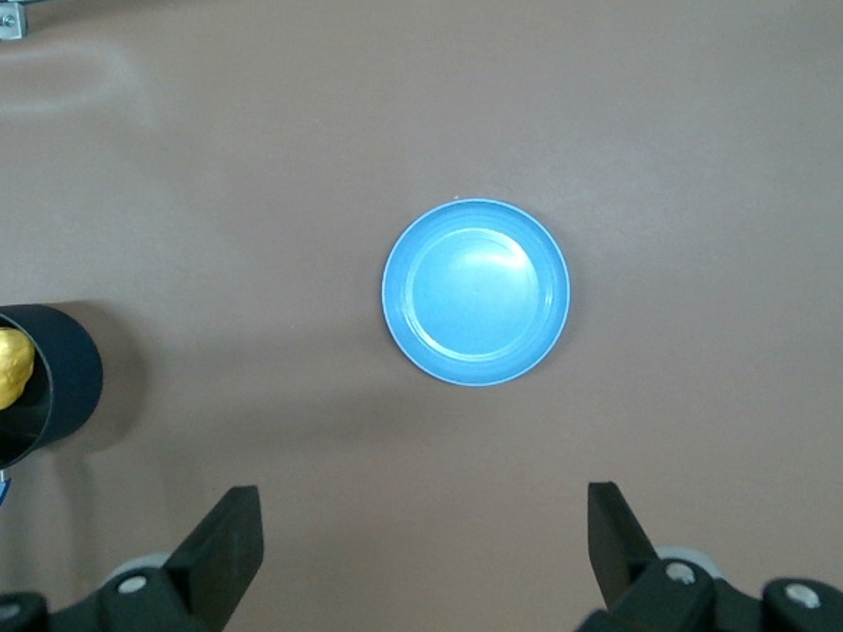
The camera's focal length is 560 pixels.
[INFO] the blue plate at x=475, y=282 offset from the jaw tips along pointing direction: 17.0 inches
[INFO] the blue plate left/right of gripper: right
[INFO] the blue plate up/down from approach axis (gripper frame): up by 0.8 inches
